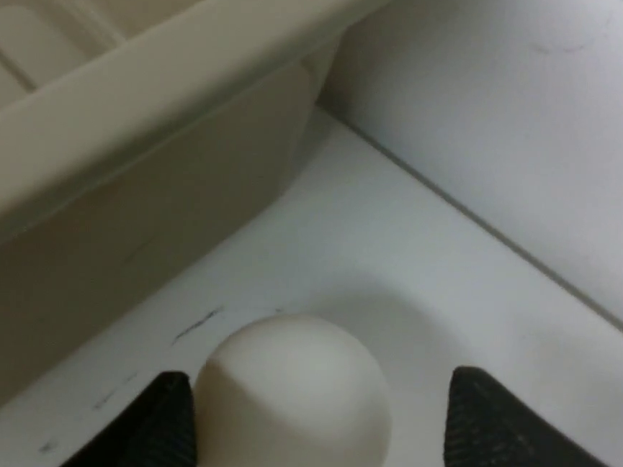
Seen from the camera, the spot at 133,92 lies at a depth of 7.6 cm.
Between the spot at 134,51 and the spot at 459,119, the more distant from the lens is the spot at 459,119.
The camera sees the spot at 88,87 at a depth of 7.6 cm.
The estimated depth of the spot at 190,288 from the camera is 16.7 cm.
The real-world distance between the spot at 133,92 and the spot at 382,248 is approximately 10.8 cm.
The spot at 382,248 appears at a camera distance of 17.4 cm.
